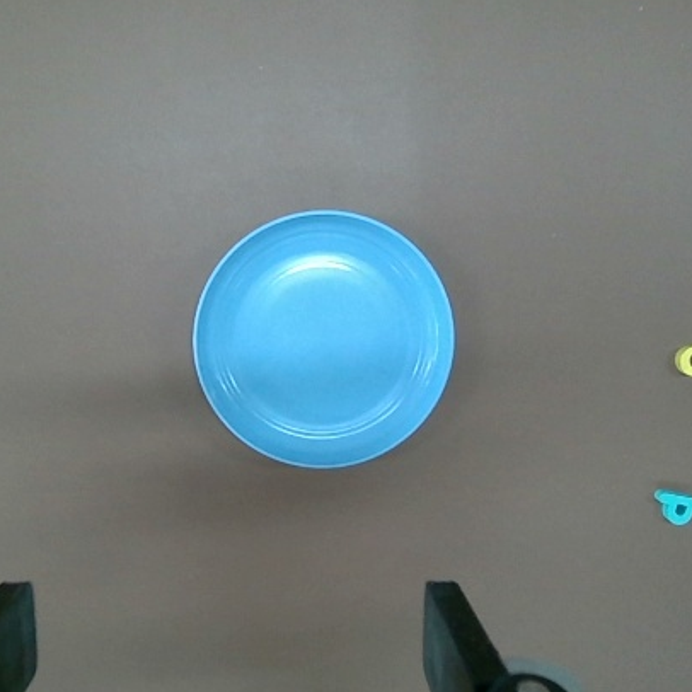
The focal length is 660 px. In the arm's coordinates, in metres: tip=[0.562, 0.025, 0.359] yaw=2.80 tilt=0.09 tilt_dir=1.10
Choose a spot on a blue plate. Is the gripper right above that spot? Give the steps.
Blue plate: pixel (324, 341)
Going straight down, the gripper lands at: (265, 343)
Offset right in the picture ~ 0.046 m
Offset up in the picture ~ 0.001 m
Picture right, in the arm's axes = (cos(yaw), sin(yaw)) = (cos(2.80), sin(2.80)) = (-0.942, 0.335)
Picture up, in the arm's axes = (-sin(yaw), cos(yaw)) = (-0.335, -0.942)
Move = offset right * picture right + offset up * picture up = 0.046 * (-0.942, 0.335) + 0.001 * (-0.335, -0.942) = (-0.044, 0.014) m
Target = tip + move = (0.562, 0.025) + (-0.044, 0.014) = (0.518, 0.039) m
Distance to move = sqrt((-0.044)**2 + 0.014**2) = 0.046 m
Lined up (within 0.02 m)? 0.046 >= 0.02, so no
